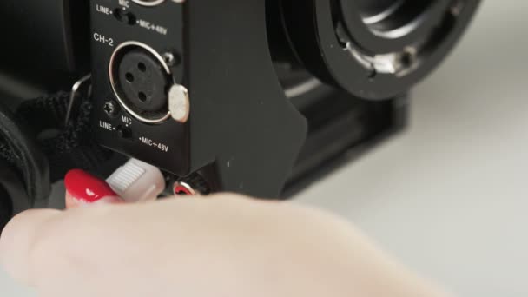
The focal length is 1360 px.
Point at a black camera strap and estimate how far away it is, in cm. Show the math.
Position in the image: (63, 134)
Edge pixels: (35, 99), (92, 169)
Size in pixels = sqrt((92 - 35)^2 + (169 - 99)^2) = 90 px
Physical size: about 2.9 cm
Distance = focal length * physical size / size in pixels = 1360 * 2.9 / 90 = 43.8 cm
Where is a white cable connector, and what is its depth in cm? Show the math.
Position in the image: (137, 181)
Edge pixels: (107, 179), (164, 184)
Size in pixels = sqrt((164 - 107)^2 + (184 - 179)^2) = 57 px
Physical size: about 1.8 cm
Distance = focal length * physical size / size in pixels = 1360 * 1.8 / 57 = 42.9 cm
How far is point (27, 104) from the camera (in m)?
0.438
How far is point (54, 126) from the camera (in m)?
0.440
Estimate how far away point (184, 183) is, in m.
0.436
